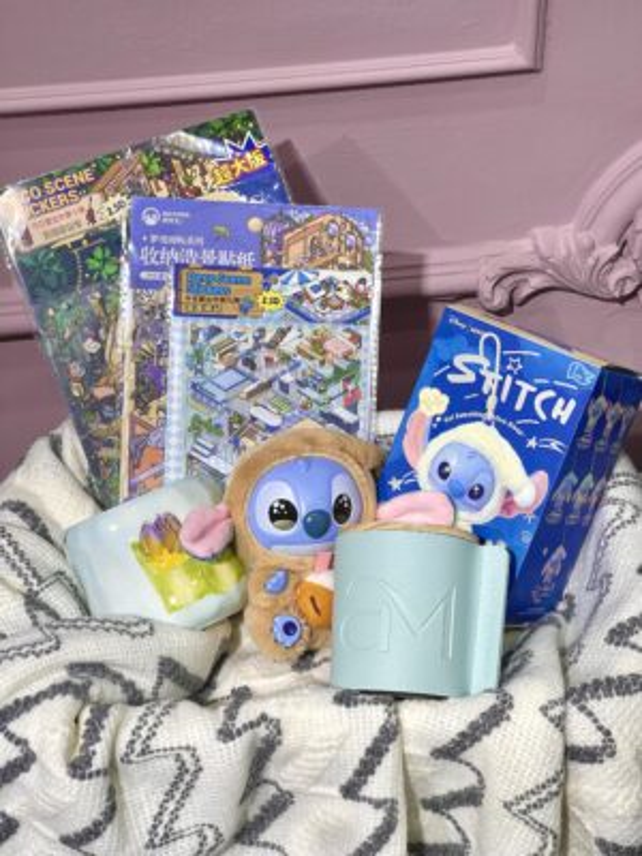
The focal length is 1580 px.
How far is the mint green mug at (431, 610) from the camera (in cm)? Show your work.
Endpoints: (333, 610), (506, 610)
Actual span ≈ 10.3 cm
Span in pixels = 506 − 333 = 173 px
Distance from the camera = focal length × actual span / span in pixels = 1580 × 10.3 / 173 = 94.1 cm
